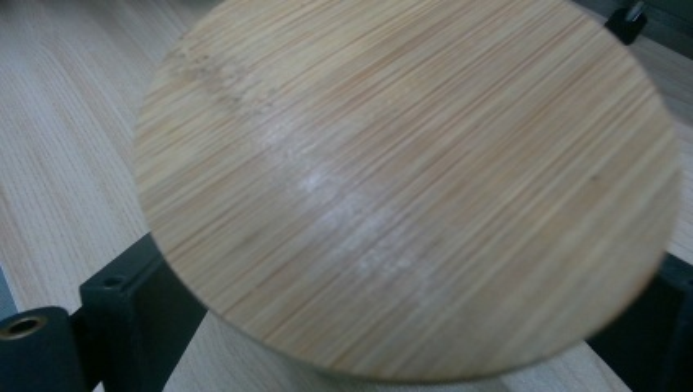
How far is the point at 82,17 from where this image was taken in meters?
0.193

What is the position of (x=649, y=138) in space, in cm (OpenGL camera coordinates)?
(3.6, 0.7, -4.2)

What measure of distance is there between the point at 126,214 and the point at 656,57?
0.231 m

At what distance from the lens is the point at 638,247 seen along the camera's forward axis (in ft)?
0.114

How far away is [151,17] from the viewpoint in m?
0.191

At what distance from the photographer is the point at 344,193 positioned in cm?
4.0

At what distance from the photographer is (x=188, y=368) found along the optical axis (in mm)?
104

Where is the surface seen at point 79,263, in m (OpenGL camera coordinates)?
(-0.090, -0.023, -0.119)

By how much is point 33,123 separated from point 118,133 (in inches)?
1.60

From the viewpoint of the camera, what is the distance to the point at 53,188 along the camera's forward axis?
135 mm

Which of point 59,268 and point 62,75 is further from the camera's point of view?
point 62,75

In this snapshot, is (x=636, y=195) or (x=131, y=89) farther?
(x=131, y=89)

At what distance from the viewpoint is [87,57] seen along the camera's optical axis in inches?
6.87

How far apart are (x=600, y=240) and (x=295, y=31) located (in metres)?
0.049

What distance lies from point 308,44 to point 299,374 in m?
0.089

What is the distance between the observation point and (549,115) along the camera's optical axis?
4.5 cm

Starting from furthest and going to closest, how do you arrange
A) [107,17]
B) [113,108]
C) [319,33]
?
[107,17]
[113,108]
[319,33]
